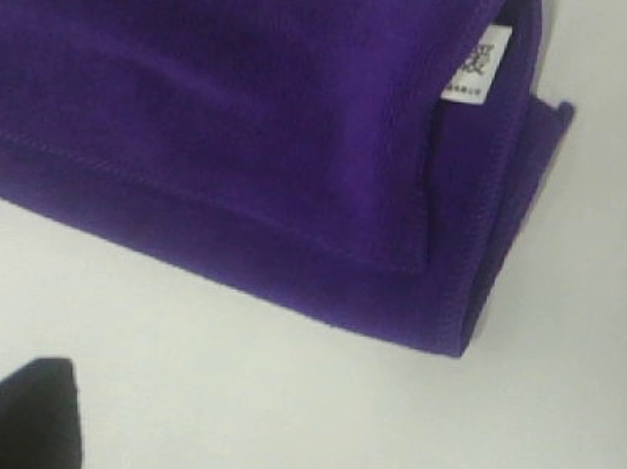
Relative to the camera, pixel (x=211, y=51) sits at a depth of 23.5 centimetres.
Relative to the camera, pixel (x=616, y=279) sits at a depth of 24.1 centimetres.
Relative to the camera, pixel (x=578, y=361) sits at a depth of 24.6 centimetres.
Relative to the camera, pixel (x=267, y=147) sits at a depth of 23.7 centimetres.
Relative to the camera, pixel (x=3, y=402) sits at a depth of 10.3 centimetres.
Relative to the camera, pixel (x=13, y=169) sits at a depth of 26.2 centimetres.
